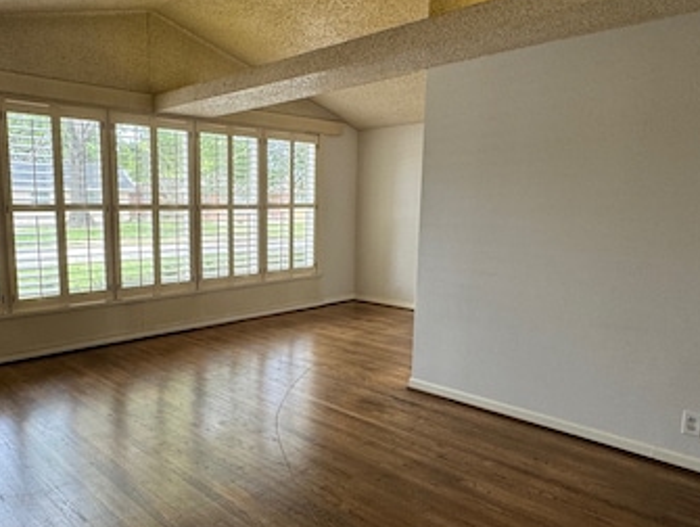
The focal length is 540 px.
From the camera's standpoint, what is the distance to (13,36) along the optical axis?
4203 millimetres

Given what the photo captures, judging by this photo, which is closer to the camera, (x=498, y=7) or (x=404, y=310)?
(x=498, y=7)

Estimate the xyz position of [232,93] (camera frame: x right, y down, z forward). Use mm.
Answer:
(-1015, -1415, 4486)

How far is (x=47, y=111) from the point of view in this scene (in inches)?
174

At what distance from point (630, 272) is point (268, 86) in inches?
110

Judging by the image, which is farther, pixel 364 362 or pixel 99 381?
pixel 364 362

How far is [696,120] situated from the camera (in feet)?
10.1

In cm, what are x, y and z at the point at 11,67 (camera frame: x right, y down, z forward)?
(-283, -163, 418)

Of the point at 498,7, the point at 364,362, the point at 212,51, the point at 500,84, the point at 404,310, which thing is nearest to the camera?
the point at 498,7

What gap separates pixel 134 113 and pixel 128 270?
1542 millimetres

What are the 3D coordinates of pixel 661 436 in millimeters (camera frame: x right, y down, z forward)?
(1650, 952, 3265)

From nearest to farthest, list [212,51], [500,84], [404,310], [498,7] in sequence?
[498,7] → [500,84] → [212,51] → [404,310]

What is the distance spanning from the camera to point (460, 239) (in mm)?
3964

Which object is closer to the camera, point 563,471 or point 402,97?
point 563,471

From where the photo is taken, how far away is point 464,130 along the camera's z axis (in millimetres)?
3880

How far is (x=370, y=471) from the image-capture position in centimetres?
288

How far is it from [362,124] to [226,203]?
2.50m

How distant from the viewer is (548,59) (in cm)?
350

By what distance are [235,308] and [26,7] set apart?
369 centimetres

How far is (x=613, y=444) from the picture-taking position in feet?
11.2

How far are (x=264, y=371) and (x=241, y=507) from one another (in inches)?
83.7

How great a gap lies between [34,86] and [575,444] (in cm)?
481

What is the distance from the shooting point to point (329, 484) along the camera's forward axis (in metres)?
2.70
